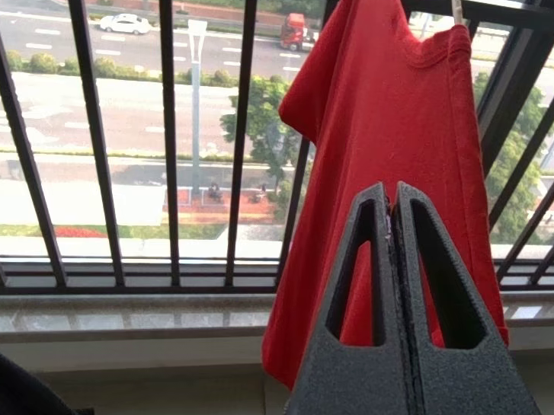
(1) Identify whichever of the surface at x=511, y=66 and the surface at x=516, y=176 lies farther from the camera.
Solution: the surface at x=516, y=176
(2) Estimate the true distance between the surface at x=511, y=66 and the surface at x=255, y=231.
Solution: about 68.0 centimeters
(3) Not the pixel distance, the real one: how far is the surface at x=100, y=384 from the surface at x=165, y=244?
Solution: about 40.9 centimeters
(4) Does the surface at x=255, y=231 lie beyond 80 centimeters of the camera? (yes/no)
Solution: yes
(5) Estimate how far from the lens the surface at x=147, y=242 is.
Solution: about 113.9 centimeters
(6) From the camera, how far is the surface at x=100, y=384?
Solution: about 125.7 centimeters
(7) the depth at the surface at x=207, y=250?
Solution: about 117.5 centimeters
